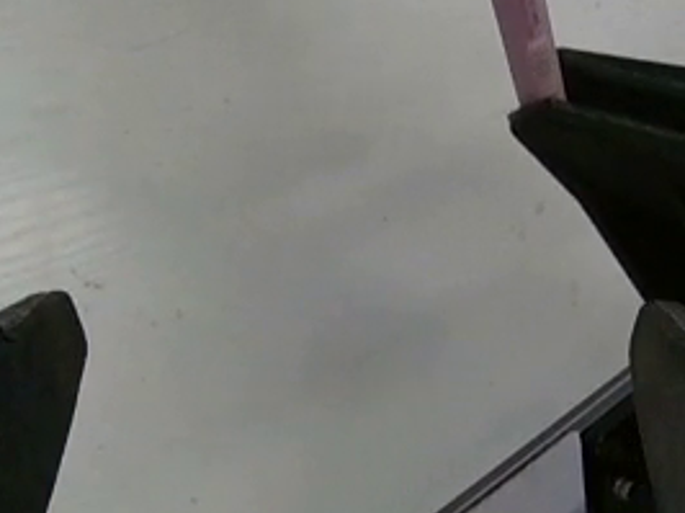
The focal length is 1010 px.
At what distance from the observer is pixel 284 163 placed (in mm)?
356

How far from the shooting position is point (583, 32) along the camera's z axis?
46.1cm

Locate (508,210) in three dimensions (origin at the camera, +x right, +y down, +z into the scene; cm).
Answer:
(7.3, -2.1, 44.2)

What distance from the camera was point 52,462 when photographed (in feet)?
0.477

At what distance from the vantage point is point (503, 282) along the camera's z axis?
1.462ft

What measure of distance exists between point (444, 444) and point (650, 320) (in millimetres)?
304

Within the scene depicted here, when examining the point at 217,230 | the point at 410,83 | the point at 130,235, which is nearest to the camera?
the point at 130,235

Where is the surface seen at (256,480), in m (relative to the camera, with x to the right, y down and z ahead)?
(-0.030, 0.080, 0.368)

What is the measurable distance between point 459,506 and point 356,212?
0.491ft

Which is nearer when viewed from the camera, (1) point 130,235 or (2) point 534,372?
(1) point 130,235

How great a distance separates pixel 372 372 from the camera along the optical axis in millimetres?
399

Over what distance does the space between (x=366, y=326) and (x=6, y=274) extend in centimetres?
14.7

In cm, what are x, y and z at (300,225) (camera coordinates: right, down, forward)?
(-1.5, -1.1, 36.5)

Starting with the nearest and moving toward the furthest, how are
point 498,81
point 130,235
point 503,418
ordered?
point 130,235 → point 498,81 → point 503,418

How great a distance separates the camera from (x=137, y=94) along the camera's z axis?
314mm

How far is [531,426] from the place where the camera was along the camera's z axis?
47.5cm

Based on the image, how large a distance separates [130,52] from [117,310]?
0.080 metres

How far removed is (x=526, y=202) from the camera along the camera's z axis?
449 millimetres

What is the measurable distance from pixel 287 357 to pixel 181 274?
2.24 inches

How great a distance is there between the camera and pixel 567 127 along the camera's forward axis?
0.227 metres

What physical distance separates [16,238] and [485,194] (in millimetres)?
207

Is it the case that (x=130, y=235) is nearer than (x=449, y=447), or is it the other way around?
(x=130, y=235)

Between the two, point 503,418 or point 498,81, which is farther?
point 503,418
